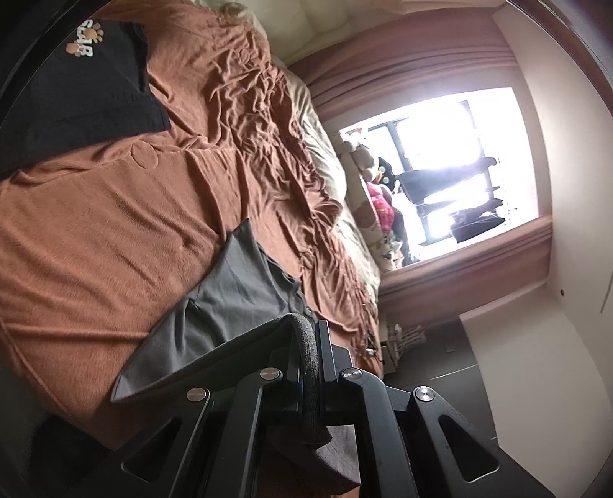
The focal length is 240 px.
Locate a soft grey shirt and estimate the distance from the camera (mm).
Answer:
[237,295], 366 mm

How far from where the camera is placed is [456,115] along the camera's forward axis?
1609 millimetres

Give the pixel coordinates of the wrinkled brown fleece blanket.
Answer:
[95,215]

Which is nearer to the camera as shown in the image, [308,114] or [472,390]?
[308,114]

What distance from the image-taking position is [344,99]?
51.52 inches

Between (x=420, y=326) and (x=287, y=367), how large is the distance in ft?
7.185

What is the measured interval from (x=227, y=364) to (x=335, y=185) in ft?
3.594

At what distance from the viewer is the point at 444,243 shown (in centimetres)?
246.9

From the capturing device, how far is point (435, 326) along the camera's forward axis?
205.0 centimetres

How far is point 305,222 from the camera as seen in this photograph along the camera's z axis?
29.82 inches

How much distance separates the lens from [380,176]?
2.008 metres

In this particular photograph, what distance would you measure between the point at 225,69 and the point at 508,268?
243.1cm

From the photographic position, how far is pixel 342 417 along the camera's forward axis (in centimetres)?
6.5

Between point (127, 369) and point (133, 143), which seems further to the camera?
point (133, 143)

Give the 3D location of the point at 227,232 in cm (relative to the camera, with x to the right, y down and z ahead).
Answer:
(-14.3, -6.0, 40.3)

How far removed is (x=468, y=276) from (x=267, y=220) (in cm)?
185.7

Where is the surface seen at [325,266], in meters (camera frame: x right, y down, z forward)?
(0.059, 0.000, 0.806)

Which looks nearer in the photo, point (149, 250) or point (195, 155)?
point (149, 250)

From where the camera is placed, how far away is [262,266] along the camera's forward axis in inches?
18.17
